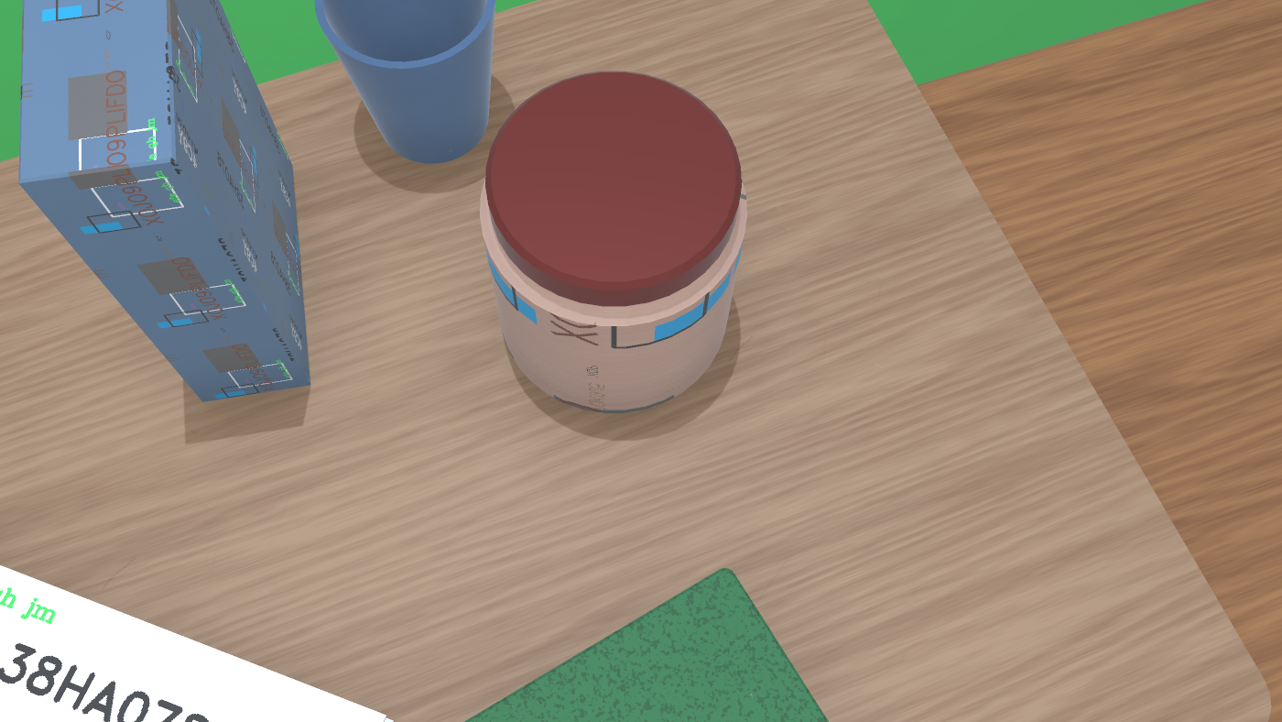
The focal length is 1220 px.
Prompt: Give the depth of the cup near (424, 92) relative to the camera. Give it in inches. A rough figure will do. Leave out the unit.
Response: 18

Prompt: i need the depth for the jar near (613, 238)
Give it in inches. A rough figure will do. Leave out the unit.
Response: 15

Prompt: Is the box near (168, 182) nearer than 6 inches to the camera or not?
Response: No

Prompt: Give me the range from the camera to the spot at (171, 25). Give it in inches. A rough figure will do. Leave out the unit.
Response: 13

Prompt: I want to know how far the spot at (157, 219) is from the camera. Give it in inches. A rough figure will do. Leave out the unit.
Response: 13

